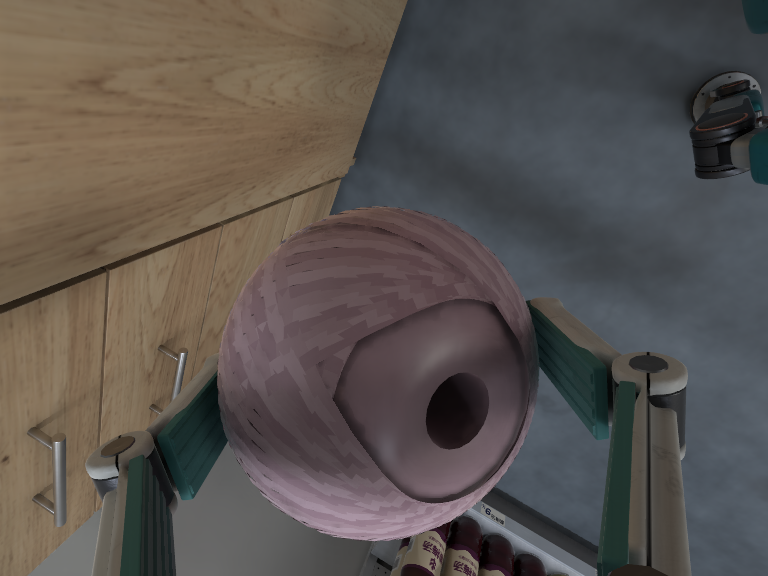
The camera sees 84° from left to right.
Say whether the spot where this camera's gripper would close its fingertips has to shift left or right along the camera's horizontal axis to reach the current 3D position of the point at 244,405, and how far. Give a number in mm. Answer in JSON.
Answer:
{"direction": "left", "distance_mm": 40}

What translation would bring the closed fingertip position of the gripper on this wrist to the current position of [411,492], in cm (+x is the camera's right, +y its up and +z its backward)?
(0.8, -3.0, 4.7)

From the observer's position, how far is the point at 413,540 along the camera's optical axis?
1.045m

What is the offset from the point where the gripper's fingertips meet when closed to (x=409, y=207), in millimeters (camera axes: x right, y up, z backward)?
(60, 218, -824)

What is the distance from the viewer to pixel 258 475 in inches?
5.05

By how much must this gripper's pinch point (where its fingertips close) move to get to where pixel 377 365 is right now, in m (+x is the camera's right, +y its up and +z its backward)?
(-0.002, 0.008, 0.055)

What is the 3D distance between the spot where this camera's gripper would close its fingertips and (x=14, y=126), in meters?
0.300

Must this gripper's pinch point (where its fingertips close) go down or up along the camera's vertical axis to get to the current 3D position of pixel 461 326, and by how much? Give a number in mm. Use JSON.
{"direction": "up", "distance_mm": 18}

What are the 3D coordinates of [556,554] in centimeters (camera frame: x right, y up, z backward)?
(45.1, -69.6, -110.8)

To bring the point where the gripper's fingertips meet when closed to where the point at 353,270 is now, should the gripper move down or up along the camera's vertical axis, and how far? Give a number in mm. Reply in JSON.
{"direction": "up", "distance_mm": 34}

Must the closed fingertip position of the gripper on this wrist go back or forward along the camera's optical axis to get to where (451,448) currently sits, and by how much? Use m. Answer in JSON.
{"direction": "back", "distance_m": 0.042}

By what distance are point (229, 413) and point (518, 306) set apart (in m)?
0.098

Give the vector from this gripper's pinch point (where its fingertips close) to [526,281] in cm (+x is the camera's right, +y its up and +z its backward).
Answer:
(32.7, 4.4, -80.1)

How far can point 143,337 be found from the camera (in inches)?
21.79

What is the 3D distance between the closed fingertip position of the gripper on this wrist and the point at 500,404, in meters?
0.052

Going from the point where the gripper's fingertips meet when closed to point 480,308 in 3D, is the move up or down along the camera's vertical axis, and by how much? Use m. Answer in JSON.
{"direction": "up", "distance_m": 0.023}

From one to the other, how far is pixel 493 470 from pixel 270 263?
0.335ft

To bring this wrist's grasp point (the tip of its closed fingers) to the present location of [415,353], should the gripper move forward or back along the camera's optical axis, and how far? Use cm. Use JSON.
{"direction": "back", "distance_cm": 5.4}

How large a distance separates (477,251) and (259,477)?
0.099 meters

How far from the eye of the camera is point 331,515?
0.124 metres
